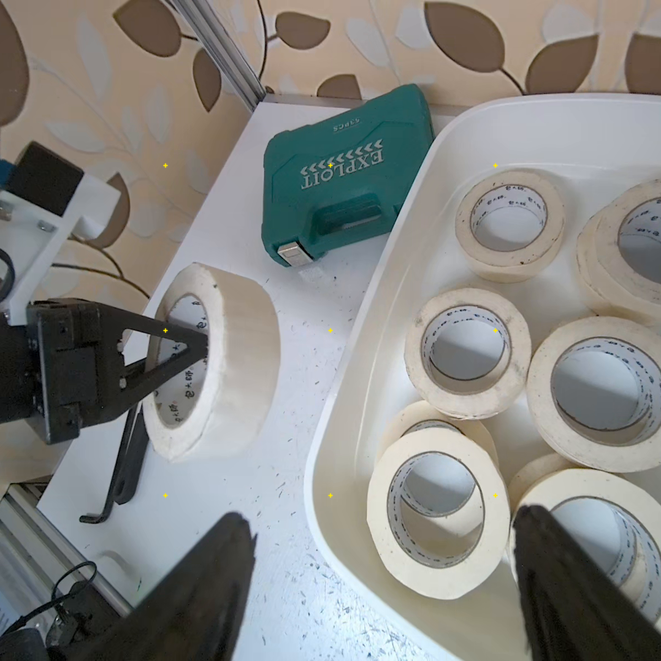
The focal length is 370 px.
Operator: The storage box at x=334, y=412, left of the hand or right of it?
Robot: Left!
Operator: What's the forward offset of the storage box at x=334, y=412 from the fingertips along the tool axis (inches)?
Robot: 8.4 inches more.
